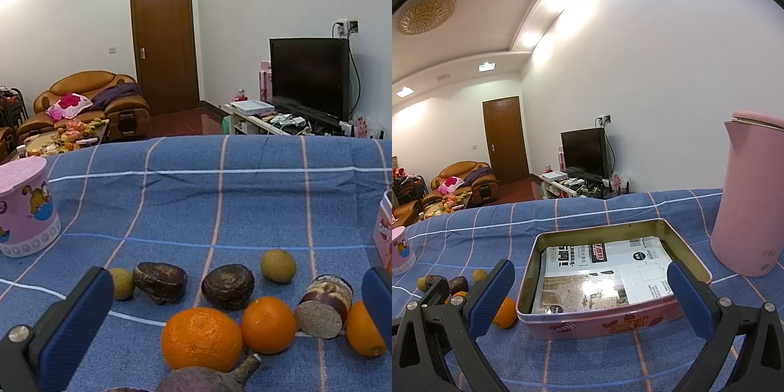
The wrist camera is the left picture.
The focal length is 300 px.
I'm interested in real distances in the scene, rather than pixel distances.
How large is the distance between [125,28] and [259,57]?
227.3 cm

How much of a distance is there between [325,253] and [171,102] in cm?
434.4

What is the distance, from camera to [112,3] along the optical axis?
345.4 cm

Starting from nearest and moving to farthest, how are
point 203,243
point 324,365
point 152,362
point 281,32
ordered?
point 324,365 → point 152,362 → point 203,243 → point 281,32

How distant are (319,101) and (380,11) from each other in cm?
64.7

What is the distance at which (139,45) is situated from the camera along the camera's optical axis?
382.1cm

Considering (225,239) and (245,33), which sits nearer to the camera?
(225,239)

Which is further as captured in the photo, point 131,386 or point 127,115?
point 127,115

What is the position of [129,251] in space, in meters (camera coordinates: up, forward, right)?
(-0.053, 0.278, -0.064)

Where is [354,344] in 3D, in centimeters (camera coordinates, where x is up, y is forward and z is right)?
(-9.2, 14.7, 9.3)

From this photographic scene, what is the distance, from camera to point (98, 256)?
0.276 metres

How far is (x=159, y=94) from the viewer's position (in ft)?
13.802

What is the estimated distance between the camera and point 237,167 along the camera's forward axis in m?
0.320

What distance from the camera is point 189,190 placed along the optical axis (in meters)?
0.327

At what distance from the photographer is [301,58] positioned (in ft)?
5.249

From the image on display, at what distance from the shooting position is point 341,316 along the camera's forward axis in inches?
6.16

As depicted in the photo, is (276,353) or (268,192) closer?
(276,353)

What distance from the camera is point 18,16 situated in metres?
3.122

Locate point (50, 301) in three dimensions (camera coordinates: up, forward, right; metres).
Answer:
(-0.089, 0.223, -0.127)

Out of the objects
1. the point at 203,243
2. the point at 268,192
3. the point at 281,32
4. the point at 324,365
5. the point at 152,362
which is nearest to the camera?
the point at 324,365

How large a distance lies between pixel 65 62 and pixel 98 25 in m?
0.692

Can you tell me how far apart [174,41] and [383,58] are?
342.2 centimetres

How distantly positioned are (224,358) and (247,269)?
8.0 cm
